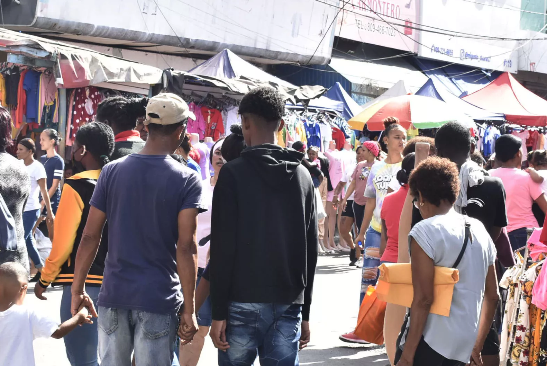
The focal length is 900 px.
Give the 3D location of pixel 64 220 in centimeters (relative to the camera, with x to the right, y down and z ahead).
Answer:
(-118, 21, 503)

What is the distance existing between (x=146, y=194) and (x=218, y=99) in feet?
39.0

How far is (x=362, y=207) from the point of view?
13.1m

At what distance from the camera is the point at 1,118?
5.34m

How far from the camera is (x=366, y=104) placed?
23.5 m

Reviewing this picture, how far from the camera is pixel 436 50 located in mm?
27627

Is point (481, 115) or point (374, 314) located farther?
point (481, 115)

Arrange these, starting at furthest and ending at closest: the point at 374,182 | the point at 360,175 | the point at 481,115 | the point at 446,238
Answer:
1. the point at 481,115
2. the point at 360,175
3. the point at 374,182
4. the point at 446,238

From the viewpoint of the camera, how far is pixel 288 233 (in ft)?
14.4

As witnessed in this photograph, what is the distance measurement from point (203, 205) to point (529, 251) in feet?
8.53

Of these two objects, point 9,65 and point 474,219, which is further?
point 9,65

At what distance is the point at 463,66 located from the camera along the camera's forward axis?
29.3 meters

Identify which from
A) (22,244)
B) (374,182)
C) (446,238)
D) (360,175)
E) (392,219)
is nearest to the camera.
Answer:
(446,238)

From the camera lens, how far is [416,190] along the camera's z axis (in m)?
4.53

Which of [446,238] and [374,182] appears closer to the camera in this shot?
[446,238]

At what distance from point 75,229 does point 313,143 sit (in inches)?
489

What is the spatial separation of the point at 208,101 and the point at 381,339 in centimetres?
1053

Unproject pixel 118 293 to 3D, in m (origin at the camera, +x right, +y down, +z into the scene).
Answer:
(-0.76, 0.54, 4.33)

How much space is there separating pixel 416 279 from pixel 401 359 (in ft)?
1.26

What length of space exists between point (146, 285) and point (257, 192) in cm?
71

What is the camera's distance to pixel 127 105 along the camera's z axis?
553 centimetres

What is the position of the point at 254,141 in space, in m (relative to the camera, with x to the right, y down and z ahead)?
(-0.09, -0.21, 4.50)

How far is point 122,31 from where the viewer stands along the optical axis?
17748 mm
